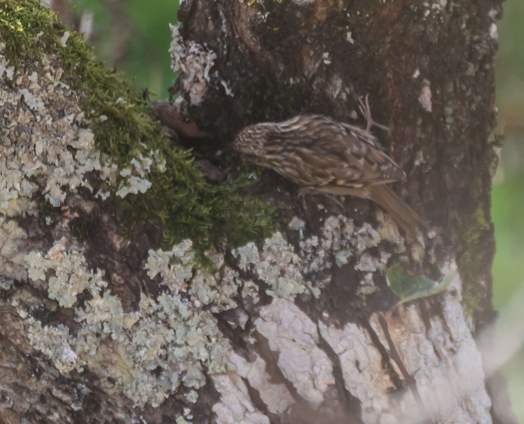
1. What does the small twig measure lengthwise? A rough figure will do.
6 cm
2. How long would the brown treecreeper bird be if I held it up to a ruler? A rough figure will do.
12 cm
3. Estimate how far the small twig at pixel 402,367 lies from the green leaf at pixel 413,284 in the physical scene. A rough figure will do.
4 cm
